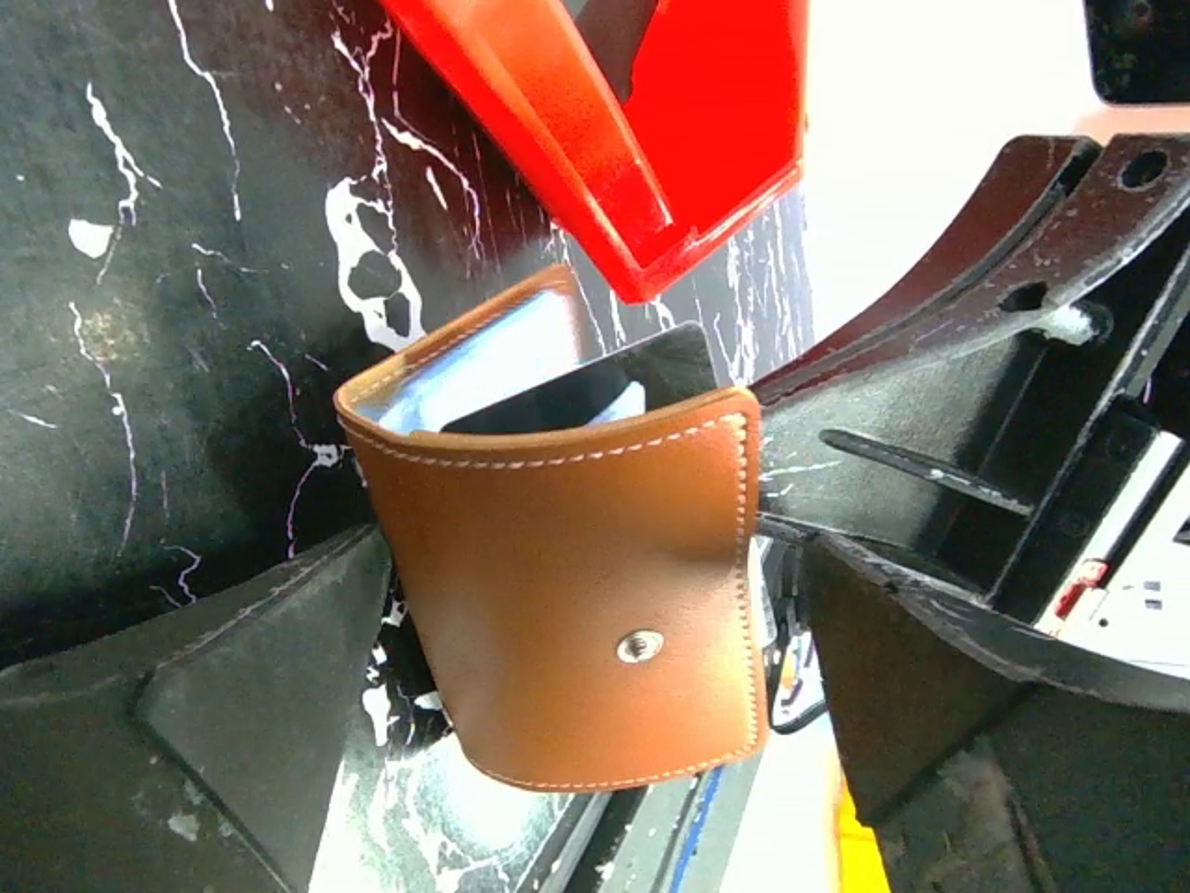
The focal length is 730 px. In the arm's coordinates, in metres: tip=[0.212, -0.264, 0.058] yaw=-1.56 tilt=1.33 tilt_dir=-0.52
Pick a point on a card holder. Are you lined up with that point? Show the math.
Card holder: pixel (571, 562)
Spot straight below the gripper: (396, 544)
Offset right in the image ≈ -0.019 m, ignoring height (the point only appears right of the landing spot because of the viewpoint)
Offset up in the image ≈ -0.003 m
Image right, in the arm's axes = (cos(yaw), sin(yaw)) = (cos(-1.56), sin(-1.56)) = (0.011, -1.000)
Image up, in the arm's axes = (-sin(yaw), cos(yaw)) = (1.000, 0.011)
Move = offset right × image right + offset up × image up = -0.019 × (0.011, -1.000) + (-0.003) × (1.000, 0.011) = (-0.003, 0.019) m
New position = tip + move = (0.212, -0.264) + (-0.003, 0.019) = (0.209, -0.245) m
Length of the move = √((-0.003)² + 0.019²) = 0.019 m
Lined up (within 0.02 m)? 0.019 < 0.02, so yes
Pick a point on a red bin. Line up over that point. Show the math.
Red bin: pixel (696, 119)
Spot straight below the gripper: (396, 544)
Offset right in the image ≈ 0.075 m
Offset up in the image ≈ 0.137 m
Image right, in the arm's axes = (cos(yaw), sin(yaw)) = (cos(-1.56), sin(-1.56)) = (0.011, -1.000)
Image up, in the arm's axes = (-sin(yaw), cos(yaw)) = (1.000, 0.011)
Move = offset right × image right + offset up × image up = 0.075 × (0.011, -1.000) + 0.137 × (1.000, 0.011) = (0.138, -0.073) m
New position = tip + move = (0.212, -0.264) + (0.138, -0.073) = (0.350, -0.337) m
Length of the move = √(0.138² + (-0.073)²) = 0.156 m
Already lined up (within 0.02 m)? 0.156 ≥ 0.02, so no
